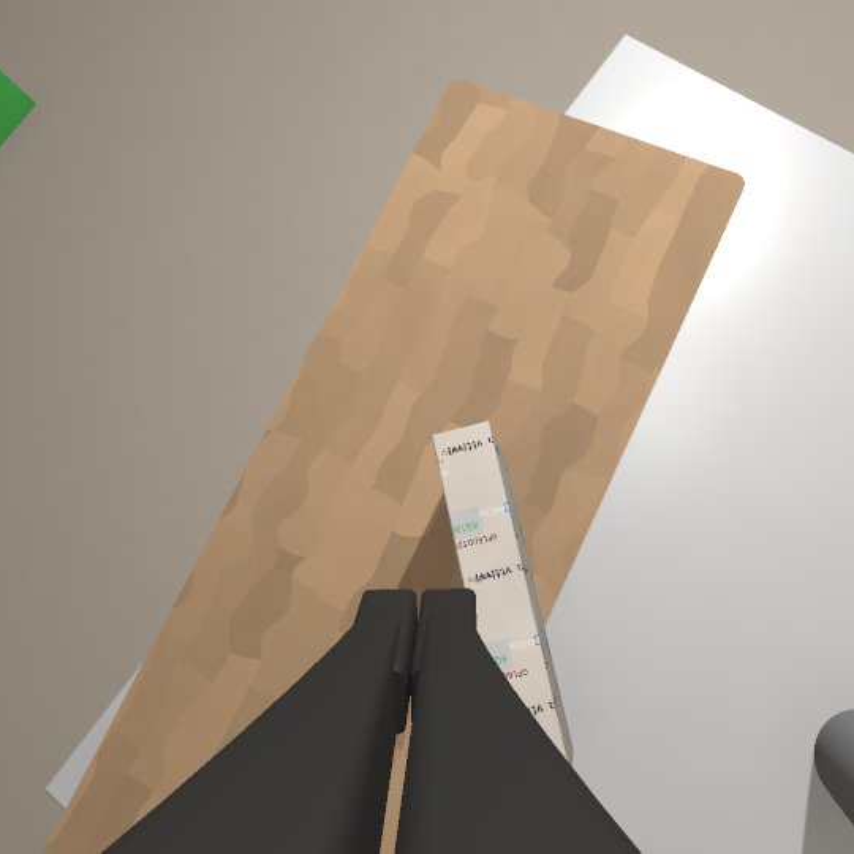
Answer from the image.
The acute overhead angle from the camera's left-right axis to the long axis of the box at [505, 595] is 78°.
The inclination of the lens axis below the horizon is 73°.
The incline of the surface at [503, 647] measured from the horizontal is 0°.
